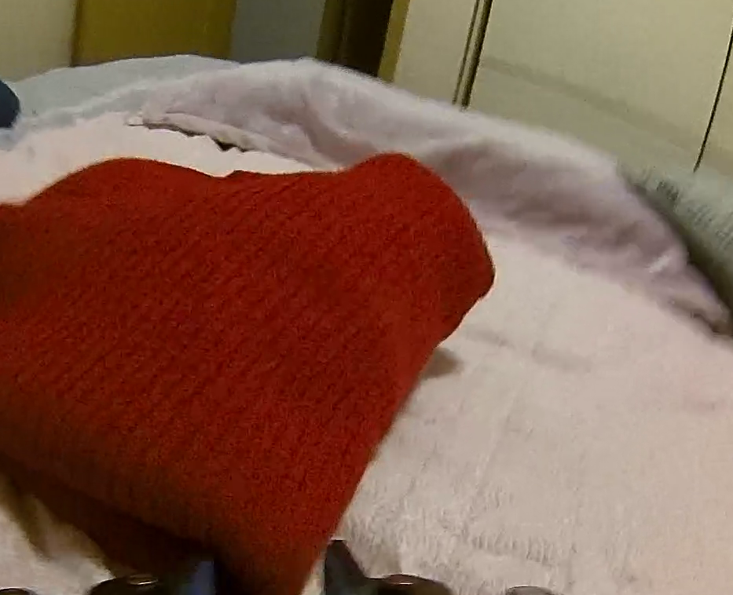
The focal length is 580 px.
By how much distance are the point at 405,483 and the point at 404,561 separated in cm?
3.9

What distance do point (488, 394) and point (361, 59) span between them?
315.5cm

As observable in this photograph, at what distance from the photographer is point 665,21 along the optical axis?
168.6 cm

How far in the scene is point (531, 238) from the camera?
2.102ft

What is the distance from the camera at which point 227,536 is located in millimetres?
121

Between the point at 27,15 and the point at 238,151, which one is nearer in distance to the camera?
the point at 238,151

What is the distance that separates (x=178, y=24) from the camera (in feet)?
6.584

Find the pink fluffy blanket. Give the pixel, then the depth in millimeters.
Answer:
[579,498], 230 millimeters

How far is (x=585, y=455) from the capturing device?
0.878ft

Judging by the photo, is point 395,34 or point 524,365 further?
point 395,34

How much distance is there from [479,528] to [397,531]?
3.4cm

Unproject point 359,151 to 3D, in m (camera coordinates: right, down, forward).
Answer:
(-0.004, -0.172, 0.674)

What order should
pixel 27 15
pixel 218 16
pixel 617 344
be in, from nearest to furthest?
pixel 617 344
pixel 27 15
pixel 218 16

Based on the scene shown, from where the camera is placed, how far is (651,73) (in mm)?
1764

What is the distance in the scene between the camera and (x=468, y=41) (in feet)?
6.377

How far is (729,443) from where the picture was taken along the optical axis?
35.2cm

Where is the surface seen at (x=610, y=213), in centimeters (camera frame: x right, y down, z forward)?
(28.4, -10.6, 64.0)

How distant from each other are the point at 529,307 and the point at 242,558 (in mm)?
378
